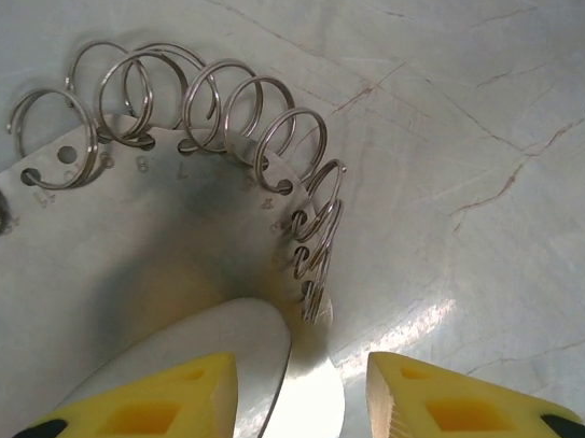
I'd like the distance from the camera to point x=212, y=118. 10.9 cm
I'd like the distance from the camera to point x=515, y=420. 6.3 cm
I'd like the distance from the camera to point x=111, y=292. 10.6 cm
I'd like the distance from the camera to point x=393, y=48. 11.8 cm
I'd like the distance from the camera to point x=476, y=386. 7.2 cm
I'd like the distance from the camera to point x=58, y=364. 10.5 cm
